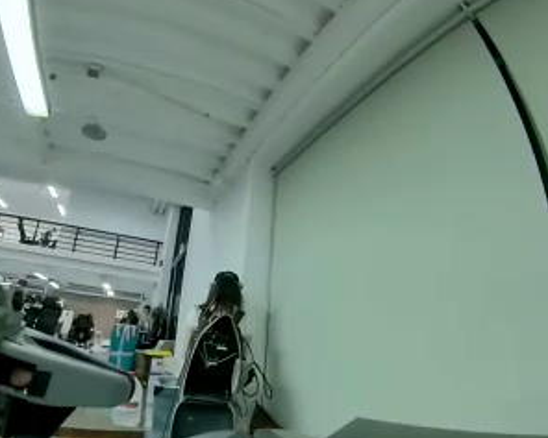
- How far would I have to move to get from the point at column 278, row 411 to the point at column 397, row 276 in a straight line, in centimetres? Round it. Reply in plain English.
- Taking depth into account, the point at column 278, row 411 and the point at column 397, row 276 are 112 centimetres apart.
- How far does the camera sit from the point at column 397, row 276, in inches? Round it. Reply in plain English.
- The point at column 397, row 276 has a depth from the camera of 43 inches.
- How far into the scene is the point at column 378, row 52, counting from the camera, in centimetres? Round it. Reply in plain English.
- The depth of the point at column 378, row 52 is 141 centimetres.
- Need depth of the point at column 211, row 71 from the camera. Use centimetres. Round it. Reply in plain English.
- Along the camera's viewing axis, the point at column 211, row 71 is 194 centimetres out.
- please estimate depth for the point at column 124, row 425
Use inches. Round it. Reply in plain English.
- The point at column 124, row 425 appears at a camera distance of 74 inches.
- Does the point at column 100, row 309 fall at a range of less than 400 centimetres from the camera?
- no
